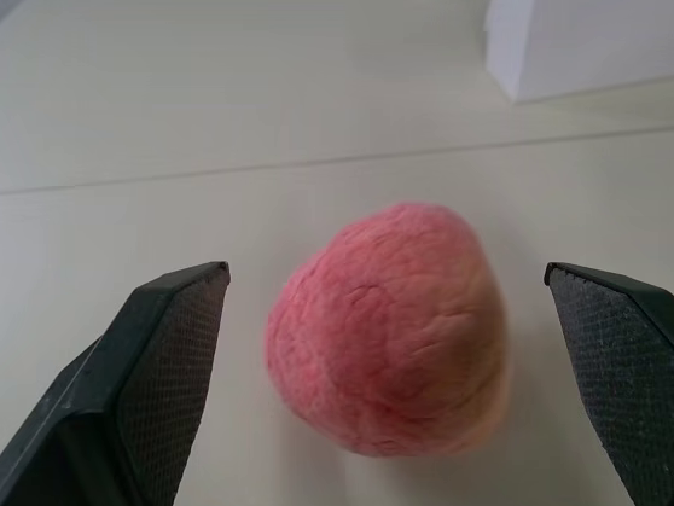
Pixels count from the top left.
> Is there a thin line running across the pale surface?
Yes, a thin line crosses the surface.
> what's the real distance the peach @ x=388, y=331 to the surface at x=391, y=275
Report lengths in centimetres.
1.3 centimetres.
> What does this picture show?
It shows a gripper's two dark fingers on either side of a pinkish, peach-like object on a pale surface.
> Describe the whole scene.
A rounded pinkish-red object with a wrinkled surface and a yellowish patch on one side sits on a pale, smooth surface. Two dark gripper fingers with textured pads reach in from the left and right. A thin line runs across the surface behind it, and part of a white block-like object is at the top right.
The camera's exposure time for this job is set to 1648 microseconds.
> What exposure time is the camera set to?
1648 microseconds
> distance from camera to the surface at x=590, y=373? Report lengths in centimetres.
8.6 centimetres.
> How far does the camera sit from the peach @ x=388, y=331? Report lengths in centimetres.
10.2 centimetres.
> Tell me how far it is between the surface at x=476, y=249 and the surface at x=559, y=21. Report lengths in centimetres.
17.3 centimetres.
